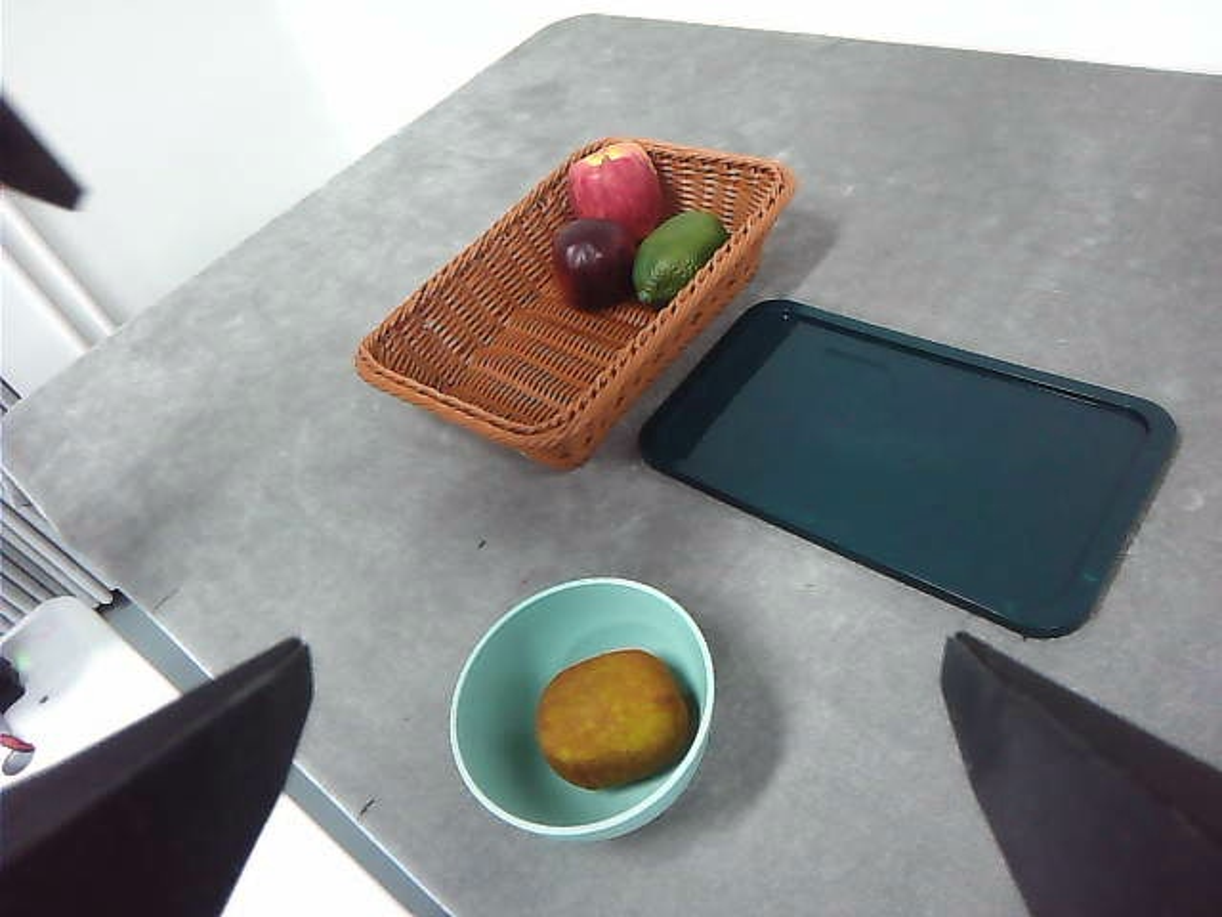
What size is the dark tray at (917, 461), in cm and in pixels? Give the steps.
Real span ≈ 26.9 cm
Edge pixels: (707, 353), (1131, 537)
Span in pixels = √((1131 − 707)² + (537 − 353)²) = 462 px
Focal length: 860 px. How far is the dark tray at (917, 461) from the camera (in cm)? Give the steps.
Depth = focal length × real span / span in pixels = 860 × 26.9 / 462 = 50.1 cm
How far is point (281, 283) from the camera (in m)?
0.77
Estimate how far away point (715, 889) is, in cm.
36.9
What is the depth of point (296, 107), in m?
1.40
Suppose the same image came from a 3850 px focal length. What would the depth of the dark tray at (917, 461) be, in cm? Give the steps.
Depth = focal length × real span / span in pixels = 3850 × 26.9 / 462 = 224.2 cm
